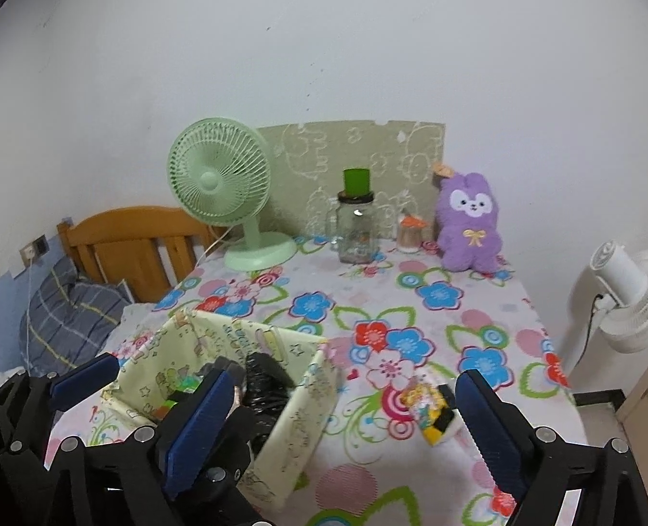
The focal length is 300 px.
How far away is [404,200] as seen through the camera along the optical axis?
666 mm

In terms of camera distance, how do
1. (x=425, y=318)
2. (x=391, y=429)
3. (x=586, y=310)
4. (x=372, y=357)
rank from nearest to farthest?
(x=391, y=429) → (x=372, y=357) → (x=425, y=318) → (x=586, y=310)

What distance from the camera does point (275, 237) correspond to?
2.341 ft

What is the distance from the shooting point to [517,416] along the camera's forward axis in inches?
2.68

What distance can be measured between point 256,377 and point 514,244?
675 millimetres

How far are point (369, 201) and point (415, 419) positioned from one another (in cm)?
39.7

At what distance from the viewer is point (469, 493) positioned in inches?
7.48

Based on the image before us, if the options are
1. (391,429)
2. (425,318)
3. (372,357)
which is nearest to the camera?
(391,429)

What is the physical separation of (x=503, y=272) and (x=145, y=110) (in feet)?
3.367

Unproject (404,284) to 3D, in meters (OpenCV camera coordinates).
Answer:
(0.146, 0.038, 0.525)

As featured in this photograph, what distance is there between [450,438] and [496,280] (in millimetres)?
361

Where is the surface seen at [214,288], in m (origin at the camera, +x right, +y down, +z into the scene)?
(-0.222, 0.049, 0.569)

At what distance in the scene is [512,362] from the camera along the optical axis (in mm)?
328

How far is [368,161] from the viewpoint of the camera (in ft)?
2.117

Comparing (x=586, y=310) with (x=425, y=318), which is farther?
(x=586, y=310)

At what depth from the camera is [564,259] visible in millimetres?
606

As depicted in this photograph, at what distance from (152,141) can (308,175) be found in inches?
19.73

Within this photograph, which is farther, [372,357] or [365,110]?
[365,110]

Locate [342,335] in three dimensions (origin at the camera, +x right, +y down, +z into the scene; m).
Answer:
(0.027, 0.104, 0.418)

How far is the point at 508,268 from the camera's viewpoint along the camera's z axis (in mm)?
549

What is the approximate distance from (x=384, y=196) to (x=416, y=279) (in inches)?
9.21

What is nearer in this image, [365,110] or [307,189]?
[365,110]

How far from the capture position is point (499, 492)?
0.181 metres
